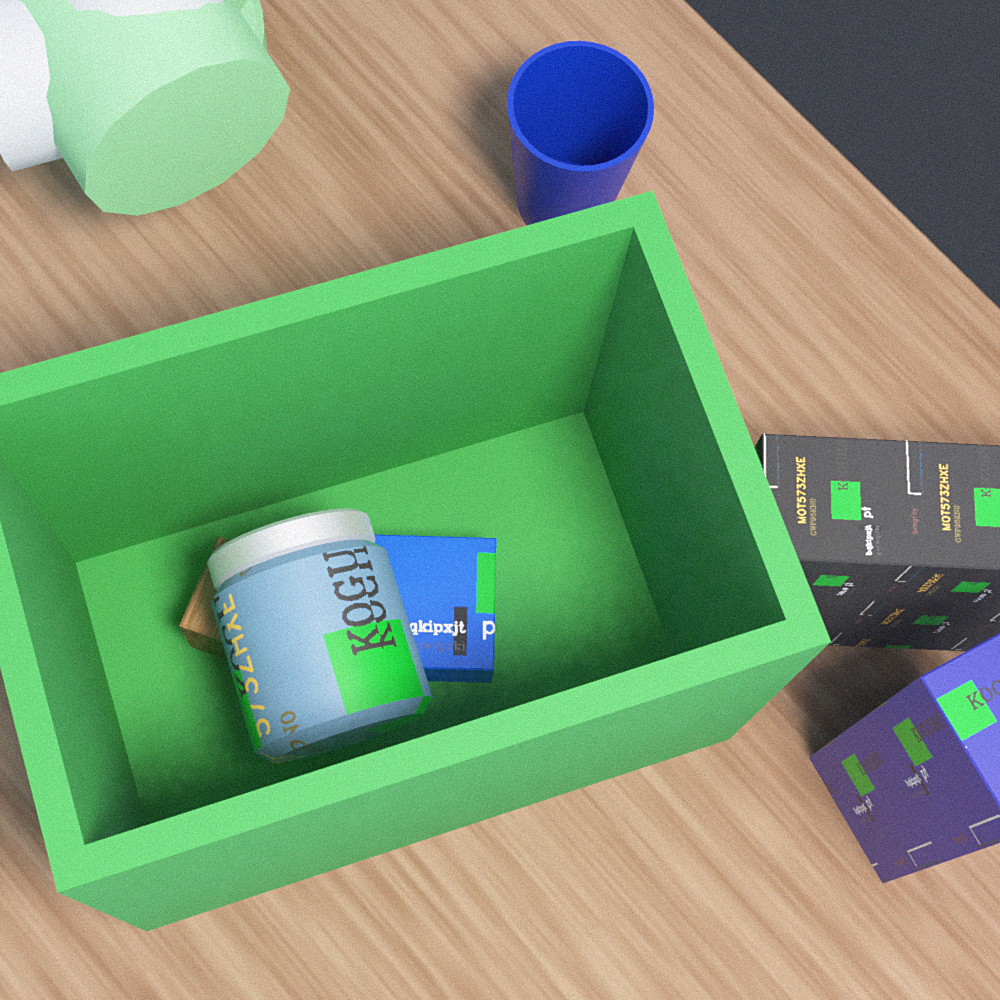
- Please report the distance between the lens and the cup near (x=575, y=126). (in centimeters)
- Approx. 92.9 cm
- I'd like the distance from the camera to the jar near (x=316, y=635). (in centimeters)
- Approx. 74.3 cm
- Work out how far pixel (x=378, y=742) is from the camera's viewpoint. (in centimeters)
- Approx. 85.7 cm
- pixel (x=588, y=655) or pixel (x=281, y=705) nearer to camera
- Pixel (x=281, y=705)
